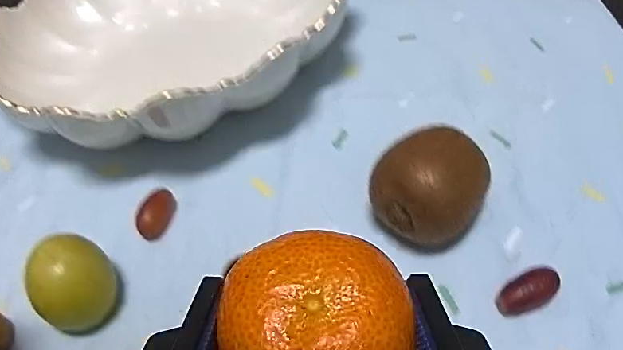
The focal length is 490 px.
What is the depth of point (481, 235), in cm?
24.0
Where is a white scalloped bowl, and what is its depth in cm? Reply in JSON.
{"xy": [162, 29], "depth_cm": 38.3}
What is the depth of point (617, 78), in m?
0.306
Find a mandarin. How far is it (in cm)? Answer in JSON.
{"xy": [313, 306], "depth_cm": 9.1}
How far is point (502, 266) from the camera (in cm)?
22.7
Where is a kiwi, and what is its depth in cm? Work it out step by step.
Pixel: (428, 184)
Edges: (397, 236), (462, 133)
Apparent size = sqrt((462 - 397)**2 + (236 - 133)**2) = 122 px
True size ~ 5.8 cm
Depth = focal length * true size / apparent size = 490 * 5.8 / 122 = 23.3 cm
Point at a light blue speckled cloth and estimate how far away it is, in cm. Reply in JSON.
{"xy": [601, 191], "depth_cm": 24.8}
